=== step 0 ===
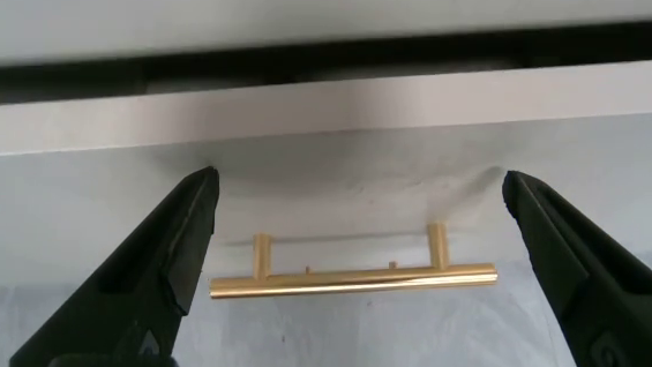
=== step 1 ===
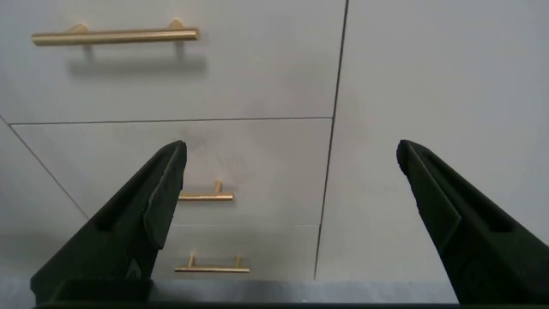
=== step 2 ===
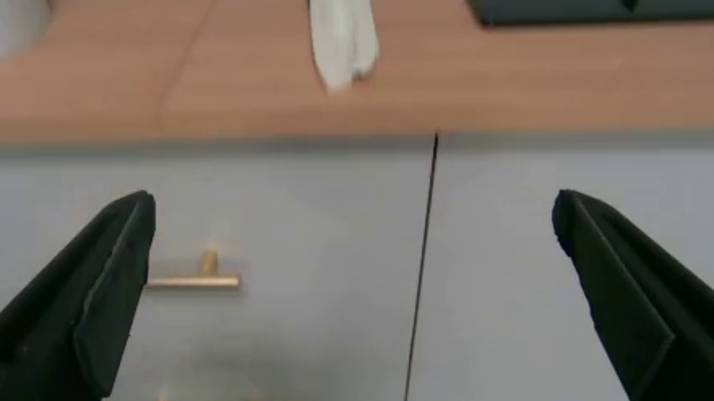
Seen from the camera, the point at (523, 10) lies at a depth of 35.5 centimeters.
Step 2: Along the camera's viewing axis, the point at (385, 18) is 35.5 centimeters out.
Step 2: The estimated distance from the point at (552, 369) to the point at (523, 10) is 29.7 centimeters.
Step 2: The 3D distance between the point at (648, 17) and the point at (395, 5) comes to 15.9 centimeters.
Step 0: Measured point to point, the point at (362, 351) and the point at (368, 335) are 2.6 centimeters apart.
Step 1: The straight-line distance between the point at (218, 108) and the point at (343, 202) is 21.7 centimeters.
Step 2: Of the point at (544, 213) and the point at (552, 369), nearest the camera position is the point at (544, 213).
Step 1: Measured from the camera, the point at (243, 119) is 29.5 centimeters away.
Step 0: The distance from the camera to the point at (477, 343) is 57.6 centimeters.
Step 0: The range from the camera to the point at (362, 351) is 57.9 centimeters.
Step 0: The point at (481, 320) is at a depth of 58.7 centimeters.
